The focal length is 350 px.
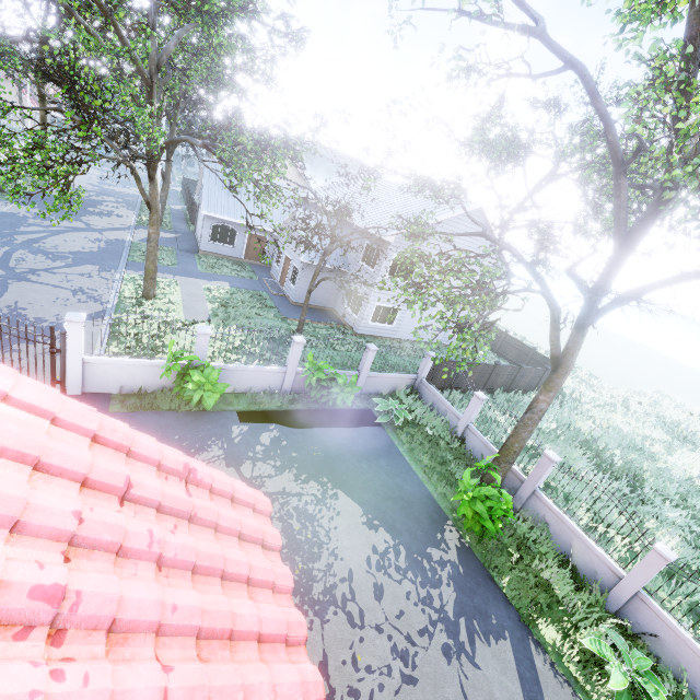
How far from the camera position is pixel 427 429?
14.5 m

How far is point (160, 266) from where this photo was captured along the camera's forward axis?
21922 millimetres

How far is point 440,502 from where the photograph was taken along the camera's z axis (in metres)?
11.5

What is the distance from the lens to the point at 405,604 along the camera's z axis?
8078 millimetres

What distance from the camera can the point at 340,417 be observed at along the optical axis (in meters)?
13.8

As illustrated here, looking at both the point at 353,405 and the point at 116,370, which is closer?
the point at 116,370

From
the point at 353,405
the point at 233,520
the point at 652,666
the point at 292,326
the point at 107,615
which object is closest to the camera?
the point at 107,615

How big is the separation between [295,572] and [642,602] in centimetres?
898

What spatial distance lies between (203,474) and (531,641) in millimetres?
8961

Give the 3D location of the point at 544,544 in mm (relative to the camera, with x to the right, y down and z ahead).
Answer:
(6054, 6054, 10914)

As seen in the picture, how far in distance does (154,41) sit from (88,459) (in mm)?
15599

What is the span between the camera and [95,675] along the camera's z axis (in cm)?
210

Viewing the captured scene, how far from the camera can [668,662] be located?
28.0 ft

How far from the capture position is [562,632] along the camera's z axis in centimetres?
877

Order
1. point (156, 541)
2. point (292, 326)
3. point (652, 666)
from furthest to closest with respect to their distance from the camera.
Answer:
point (292, 326) → point (652, 666) → point (156, 541)

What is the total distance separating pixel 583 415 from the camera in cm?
2066

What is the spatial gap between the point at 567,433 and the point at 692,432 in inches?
564

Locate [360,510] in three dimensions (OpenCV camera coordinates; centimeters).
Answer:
(30, 461, 1008)

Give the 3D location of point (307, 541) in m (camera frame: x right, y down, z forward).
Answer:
(-1.04, 4.76, 8.68)

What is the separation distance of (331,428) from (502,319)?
122 ft

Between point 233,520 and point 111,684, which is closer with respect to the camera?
point 111,684

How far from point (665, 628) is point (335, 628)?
830 cm

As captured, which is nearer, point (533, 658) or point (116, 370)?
point (533, 658)
